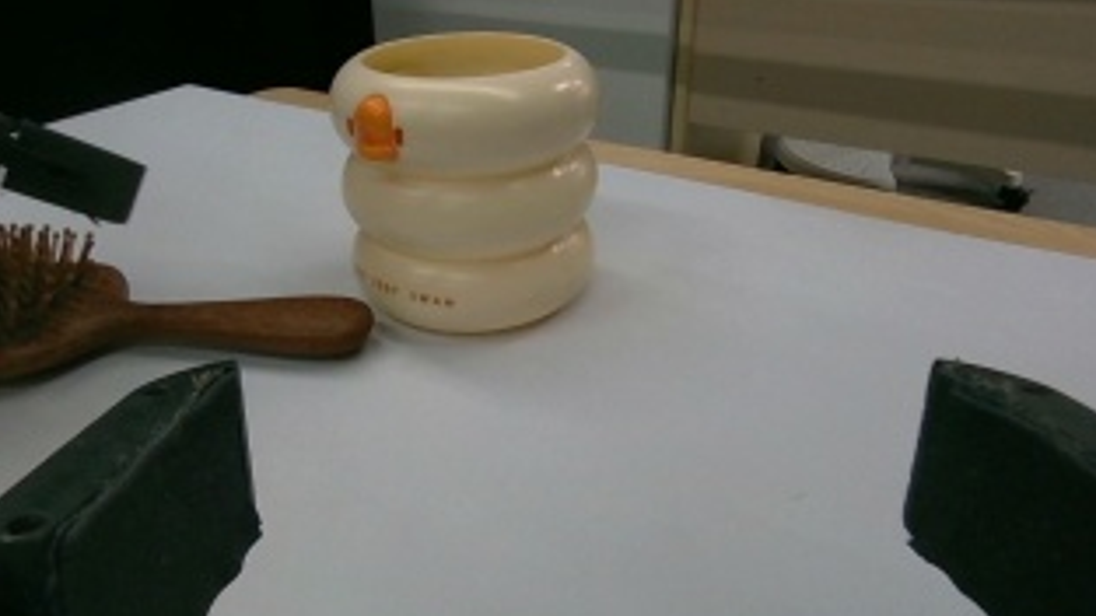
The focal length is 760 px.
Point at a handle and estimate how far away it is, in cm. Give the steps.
Location: (316, 323)
Edge pixels: (120, 325), (369, 325)
Apparent span = 369 - 120 = 249 px
Actual span ≈ 9.8 cm
Depth = focal length · actual span / apparent span = 760 · 9.8 / 249 = 29.9 cm
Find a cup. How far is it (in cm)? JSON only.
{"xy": [460, 106], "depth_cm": 25.5}
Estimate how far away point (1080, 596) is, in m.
0.073
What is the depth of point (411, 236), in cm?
27.9
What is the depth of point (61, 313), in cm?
28.9
